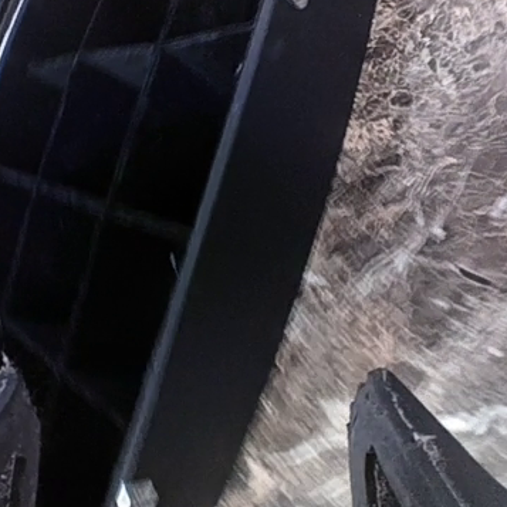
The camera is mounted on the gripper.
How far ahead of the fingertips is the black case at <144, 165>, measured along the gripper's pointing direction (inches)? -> approximately 6.2 inches
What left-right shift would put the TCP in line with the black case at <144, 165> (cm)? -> 2.5 centimetres left
